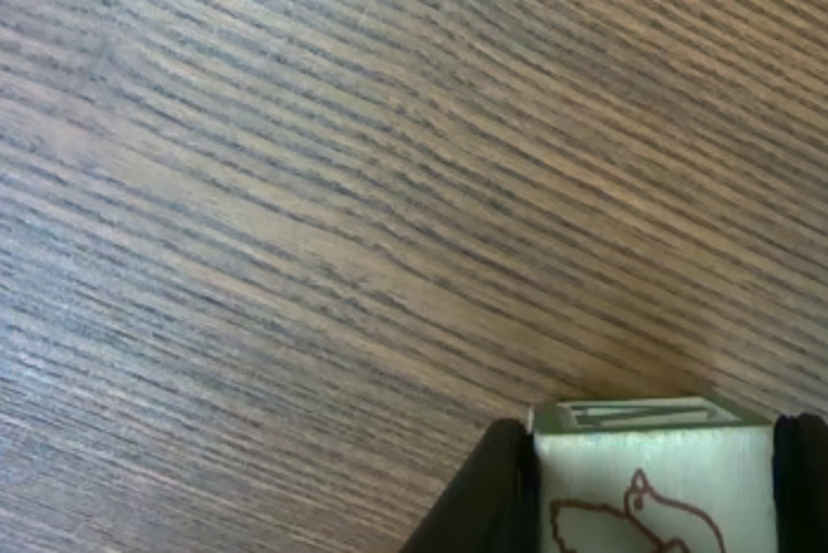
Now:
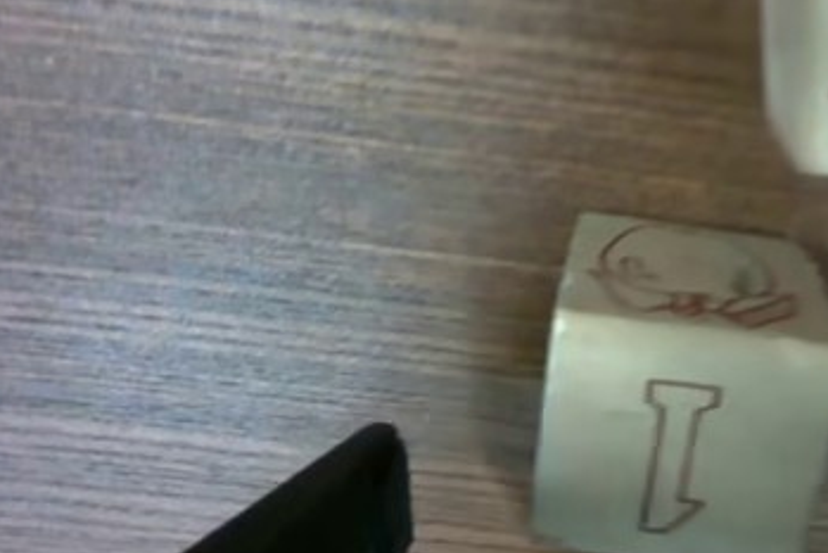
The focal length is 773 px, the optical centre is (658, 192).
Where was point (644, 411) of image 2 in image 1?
out of view
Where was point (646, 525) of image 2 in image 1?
out of view
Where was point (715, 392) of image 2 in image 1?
out of view
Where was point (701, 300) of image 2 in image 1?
out of view
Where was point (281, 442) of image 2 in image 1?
out of view
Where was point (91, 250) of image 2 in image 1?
out of view
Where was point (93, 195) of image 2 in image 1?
out of view
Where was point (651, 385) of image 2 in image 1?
out of view
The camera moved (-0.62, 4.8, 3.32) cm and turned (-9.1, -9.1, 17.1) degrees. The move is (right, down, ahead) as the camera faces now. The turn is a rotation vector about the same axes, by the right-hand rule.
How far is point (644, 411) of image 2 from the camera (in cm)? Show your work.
Match in image 1: out of view, so can't triangulate
Depth by eye ≈ 7.8 cm
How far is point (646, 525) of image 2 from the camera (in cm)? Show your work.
Match in image 1: out of view, so can't triangulate
Depth by eye ≈ 8.2 cm
